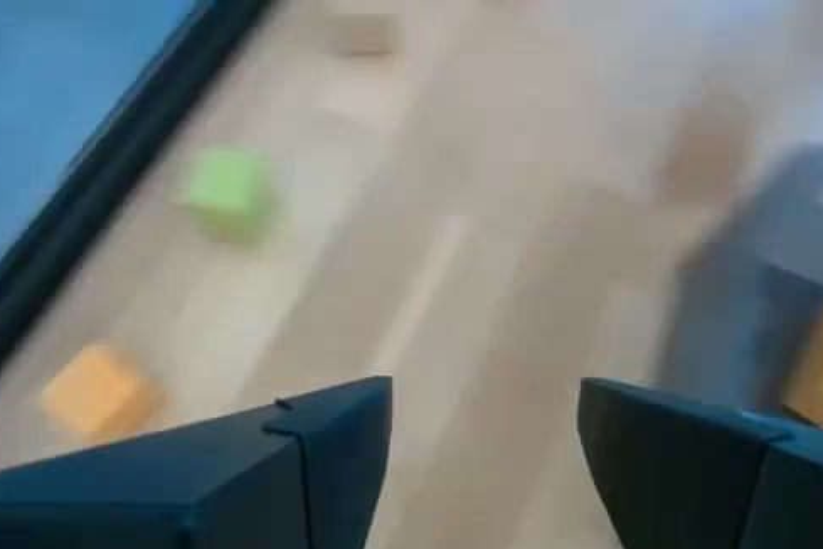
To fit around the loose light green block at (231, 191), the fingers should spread 4.6 cm.
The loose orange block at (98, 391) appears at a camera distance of 22.7 cm.
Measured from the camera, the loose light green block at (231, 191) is 25.7 cm away.
